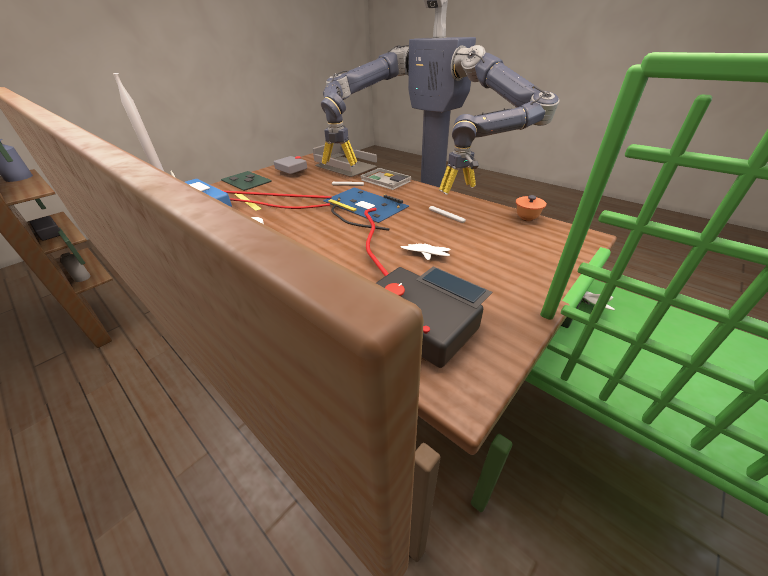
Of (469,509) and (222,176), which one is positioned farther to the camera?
(222,176)

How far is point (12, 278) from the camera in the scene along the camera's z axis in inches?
98.97

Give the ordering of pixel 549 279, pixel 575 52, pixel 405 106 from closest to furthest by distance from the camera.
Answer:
pixel 549 279 → pixel 575 52 → pixel 405 106

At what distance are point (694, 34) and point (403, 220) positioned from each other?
296.8cm

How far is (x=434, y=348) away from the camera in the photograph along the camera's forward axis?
789mm

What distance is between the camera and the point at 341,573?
1092mm

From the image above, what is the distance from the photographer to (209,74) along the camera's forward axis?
3.162 m

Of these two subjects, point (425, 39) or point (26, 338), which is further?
point (26, 338)

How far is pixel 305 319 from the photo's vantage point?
192 millimetres

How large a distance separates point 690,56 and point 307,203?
4.648 feet

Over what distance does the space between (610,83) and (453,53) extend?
7.629ft

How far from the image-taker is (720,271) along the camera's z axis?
7.647ft

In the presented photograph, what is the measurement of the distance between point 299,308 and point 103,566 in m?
1.602

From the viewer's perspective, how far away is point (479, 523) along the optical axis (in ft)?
3.908

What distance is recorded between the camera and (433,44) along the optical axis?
156.8 centimetres

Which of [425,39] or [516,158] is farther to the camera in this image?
[516,158]

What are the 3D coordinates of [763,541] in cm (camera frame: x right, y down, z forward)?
(129.6, 86.6, 112.7)

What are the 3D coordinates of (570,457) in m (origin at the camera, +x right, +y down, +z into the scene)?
(0.770, 0.700, 1.363)

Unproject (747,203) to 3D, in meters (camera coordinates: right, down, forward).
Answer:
(3.015, -0.701, 2.738)

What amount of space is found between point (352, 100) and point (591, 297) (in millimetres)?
4291

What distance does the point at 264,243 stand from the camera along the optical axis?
0.246 metres

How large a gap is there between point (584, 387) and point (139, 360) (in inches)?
84.74

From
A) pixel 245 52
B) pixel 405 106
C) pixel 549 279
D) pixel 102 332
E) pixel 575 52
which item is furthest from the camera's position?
pixel 405 106
